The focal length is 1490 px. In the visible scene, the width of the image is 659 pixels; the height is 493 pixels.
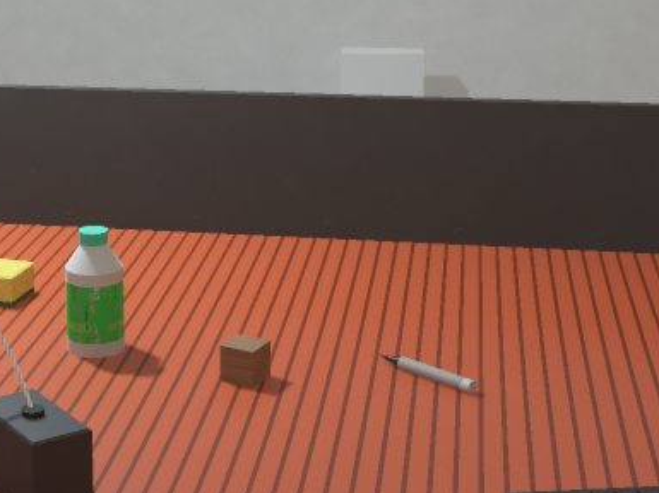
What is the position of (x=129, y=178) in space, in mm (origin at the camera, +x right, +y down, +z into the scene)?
(-264, -89, 1954)

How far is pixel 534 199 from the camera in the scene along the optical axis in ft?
6.27

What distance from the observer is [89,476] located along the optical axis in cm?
118.8

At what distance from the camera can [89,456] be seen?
1.18 meters

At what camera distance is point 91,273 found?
149.9 cm

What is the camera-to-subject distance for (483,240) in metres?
1.93

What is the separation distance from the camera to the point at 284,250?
1.90m

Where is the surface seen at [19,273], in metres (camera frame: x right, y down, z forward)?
(-0.352, 0.031, 1.674)

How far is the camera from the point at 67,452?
1169mm

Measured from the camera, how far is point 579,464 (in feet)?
4.32

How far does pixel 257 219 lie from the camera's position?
6.408 ft

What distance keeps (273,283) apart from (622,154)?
0.47 meters

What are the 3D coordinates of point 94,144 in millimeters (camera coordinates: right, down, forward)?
(-309, -134, 1944)
